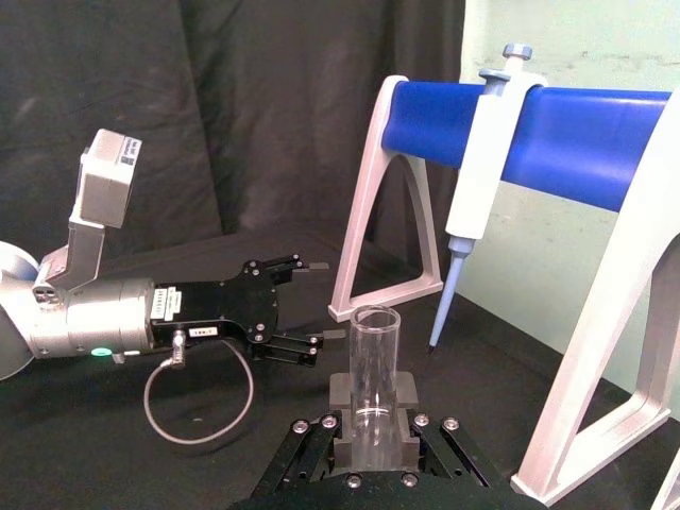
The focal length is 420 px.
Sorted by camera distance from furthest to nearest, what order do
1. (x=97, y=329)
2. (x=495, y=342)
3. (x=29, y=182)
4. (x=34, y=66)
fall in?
(x=29, y=182) → (x=34, y=66) → (x=495, y=342) → (x=97, y=329)

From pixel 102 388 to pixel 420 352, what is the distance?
1.083ft

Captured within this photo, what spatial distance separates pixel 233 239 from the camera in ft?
2.439

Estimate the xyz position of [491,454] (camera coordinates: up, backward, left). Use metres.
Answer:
(-0.168, -0.351, -0.128)

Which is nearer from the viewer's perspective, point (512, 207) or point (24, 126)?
point (24, 126)

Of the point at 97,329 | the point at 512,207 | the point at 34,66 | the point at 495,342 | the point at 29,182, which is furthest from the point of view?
the point at 512,207

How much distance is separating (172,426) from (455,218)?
0.299 meters

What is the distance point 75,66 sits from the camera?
56.2cm

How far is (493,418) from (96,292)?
1.156 feet

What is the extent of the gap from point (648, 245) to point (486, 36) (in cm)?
67.3

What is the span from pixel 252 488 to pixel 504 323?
343mm

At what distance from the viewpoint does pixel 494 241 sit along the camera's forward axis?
860 millimetres

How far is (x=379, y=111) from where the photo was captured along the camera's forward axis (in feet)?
1.453

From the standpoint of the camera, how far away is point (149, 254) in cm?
69.4

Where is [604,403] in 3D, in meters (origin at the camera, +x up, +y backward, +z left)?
(-0.140, -0.393, -0.251)

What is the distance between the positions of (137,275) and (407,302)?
15.90 inches

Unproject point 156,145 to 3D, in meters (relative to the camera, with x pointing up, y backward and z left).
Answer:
(0.172, -0.647, 0.284)

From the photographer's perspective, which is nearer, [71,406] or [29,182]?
[71,406]

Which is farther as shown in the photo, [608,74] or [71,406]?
[608,74]

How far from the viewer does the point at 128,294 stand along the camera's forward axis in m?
0.310

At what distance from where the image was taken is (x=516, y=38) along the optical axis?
71.2 cm

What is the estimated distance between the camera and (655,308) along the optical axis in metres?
0.303

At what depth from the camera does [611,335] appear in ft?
0.803
